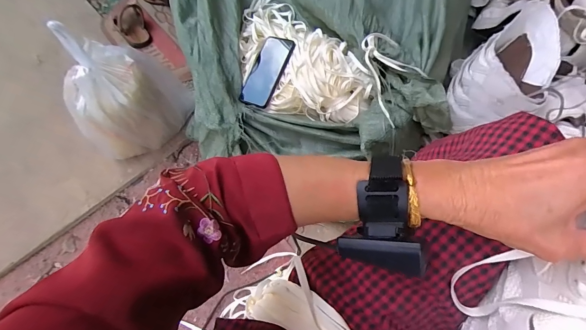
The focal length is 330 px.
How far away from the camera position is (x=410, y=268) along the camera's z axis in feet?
0.849

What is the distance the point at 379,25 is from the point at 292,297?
541 millimetres

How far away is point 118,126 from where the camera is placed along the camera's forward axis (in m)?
0.826

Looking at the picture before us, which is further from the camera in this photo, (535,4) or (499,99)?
(535,4)

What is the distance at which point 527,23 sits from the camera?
64.7 centimetres

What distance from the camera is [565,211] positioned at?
0.679 feet

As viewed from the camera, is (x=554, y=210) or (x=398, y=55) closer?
(x=554, y=210)

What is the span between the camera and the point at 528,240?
219 millimetres

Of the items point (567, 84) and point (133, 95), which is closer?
point (567, 84)

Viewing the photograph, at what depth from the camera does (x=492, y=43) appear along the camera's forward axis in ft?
1.970

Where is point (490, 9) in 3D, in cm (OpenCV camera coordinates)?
(45.9, -36.1, 77.5)

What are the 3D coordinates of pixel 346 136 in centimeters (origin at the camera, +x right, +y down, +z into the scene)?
(11.0, -5.8, 69.0)

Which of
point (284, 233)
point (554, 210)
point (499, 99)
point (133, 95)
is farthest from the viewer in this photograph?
point (133, 95)

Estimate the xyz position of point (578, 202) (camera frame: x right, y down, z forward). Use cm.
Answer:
(17.4, 2.3, 20.3)

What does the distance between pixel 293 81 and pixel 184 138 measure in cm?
40.8

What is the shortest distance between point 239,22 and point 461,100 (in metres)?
0.507

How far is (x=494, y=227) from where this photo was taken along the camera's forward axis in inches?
8.84

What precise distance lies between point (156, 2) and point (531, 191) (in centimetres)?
136.8

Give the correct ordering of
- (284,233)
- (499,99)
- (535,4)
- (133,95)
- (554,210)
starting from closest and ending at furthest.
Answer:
(554,210) < (284,233) < (499,99) < (535,4) < (133,95)

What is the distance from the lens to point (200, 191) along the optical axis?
0.257 m

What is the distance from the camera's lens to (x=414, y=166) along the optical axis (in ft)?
0.826

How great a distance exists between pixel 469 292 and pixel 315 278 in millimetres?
148

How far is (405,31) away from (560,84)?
31.2 cm
